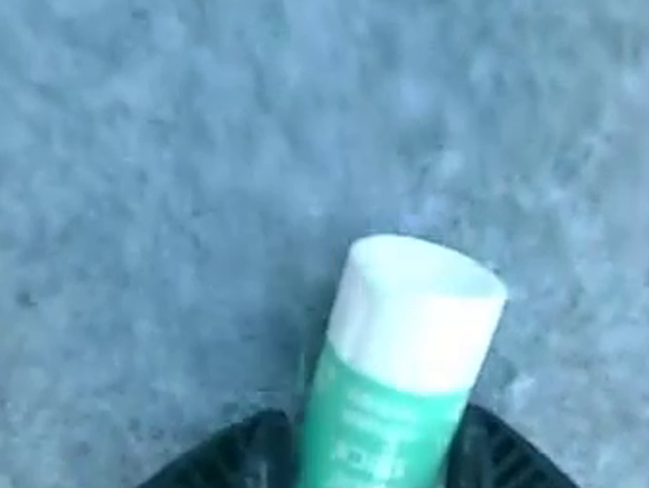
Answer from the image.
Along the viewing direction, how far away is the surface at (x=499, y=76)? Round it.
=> 13 centimeters
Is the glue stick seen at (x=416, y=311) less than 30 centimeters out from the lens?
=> Yes
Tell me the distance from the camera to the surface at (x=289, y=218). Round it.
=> 14 centimeters
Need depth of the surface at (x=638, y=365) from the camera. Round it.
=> 14 centimeters
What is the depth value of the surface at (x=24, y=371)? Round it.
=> 16 centimeters
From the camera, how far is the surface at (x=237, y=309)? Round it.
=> 15 centimeters
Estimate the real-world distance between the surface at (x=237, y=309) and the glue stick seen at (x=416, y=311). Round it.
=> 4 centimeters
